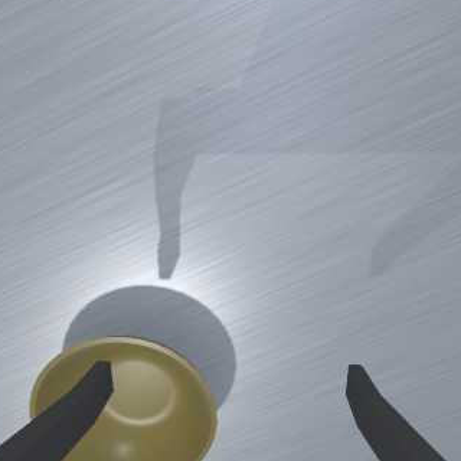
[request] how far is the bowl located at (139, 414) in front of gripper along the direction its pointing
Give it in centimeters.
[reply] 5.0 cm
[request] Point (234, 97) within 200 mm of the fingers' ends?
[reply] yes
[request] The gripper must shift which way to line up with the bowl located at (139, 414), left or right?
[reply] left
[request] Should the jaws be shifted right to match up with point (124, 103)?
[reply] no
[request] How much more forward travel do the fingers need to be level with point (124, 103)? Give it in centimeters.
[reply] 5.5 cm
